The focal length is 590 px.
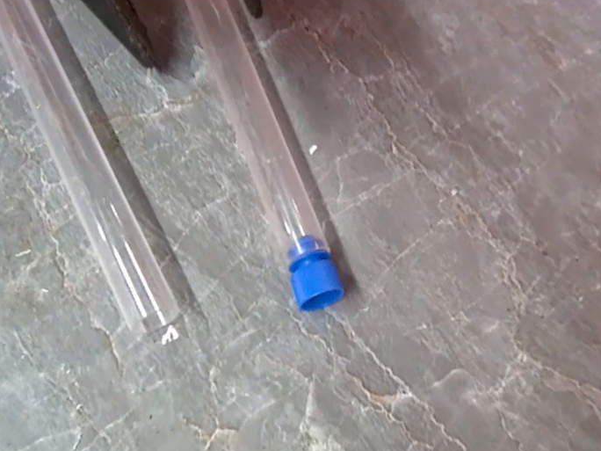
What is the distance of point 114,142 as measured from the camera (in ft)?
0.72

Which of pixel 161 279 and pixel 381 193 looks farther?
pixel 381 193

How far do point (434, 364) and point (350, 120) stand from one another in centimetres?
9.2

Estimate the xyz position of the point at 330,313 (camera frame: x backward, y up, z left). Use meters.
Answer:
(-0.198, -0.028, -0.011)

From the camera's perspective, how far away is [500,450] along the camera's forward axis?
0.594 ft

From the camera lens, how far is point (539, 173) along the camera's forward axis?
0.23m

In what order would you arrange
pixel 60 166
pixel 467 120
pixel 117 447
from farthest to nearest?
1. pixel 467 120
2. pixel 60 166
3. pixel 117 447

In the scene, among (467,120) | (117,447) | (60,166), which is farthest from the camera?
(467,120)

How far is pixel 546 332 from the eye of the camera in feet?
0.65

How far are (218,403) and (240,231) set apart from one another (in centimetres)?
5.5

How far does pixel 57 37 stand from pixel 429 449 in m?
0.19

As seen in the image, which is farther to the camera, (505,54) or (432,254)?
(505,54)

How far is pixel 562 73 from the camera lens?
0.25 meters

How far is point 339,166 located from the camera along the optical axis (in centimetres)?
22.1

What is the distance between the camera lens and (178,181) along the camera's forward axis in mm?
215

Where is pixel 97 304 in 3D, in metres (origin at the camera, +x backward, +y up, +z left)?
(-0.196, -0.025, 0.062)

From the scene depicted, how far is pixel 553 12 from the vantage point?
0.26m

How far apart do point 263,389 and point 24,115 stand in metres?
0.12

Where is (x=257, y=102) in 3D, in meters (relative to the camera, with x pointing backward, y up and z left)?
(-0.224, 0.039, 0.013)

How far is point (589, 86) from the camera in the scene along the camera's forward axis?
245mm

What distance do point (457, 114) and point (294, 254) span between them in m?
0.09

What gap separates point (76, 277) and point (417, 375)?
113mm

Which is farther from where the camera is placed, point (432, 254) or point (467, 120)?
point (467, 120)
